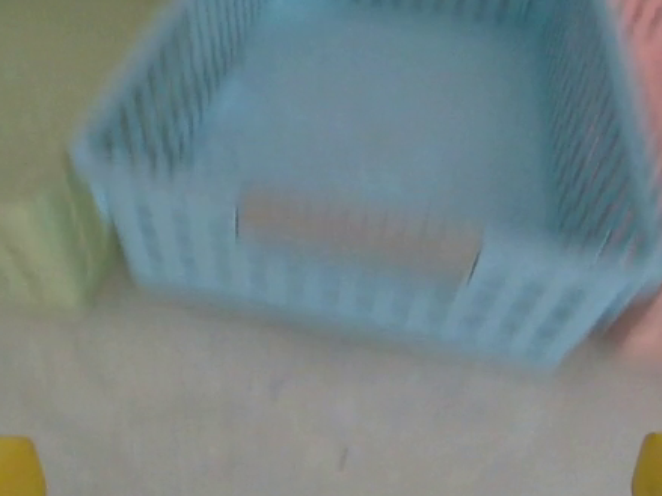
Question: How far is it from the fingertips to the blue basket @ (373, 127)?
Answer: Around 10.7 in, I'd say.

